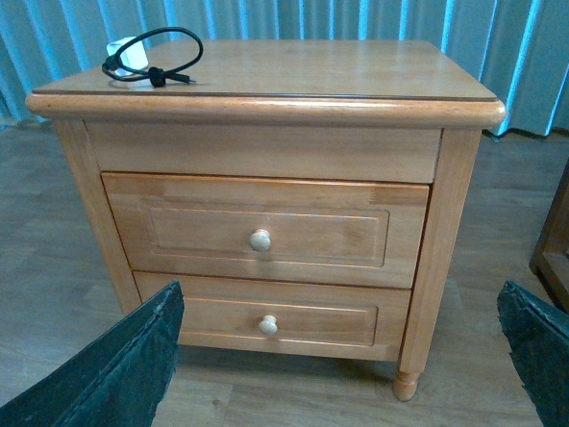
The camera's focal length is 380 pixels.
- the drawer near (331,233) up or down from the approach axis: down
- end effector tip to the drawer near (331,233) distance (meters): 0.34
